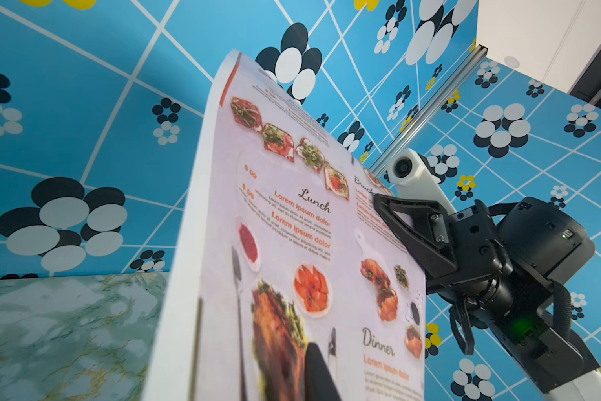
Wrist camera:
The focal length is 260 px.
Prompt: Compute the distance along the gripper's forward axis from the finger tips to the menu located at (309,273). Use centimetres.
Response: 4.3 cm

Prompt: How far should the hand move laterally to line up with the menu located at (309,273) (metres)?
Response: 0.013 m right

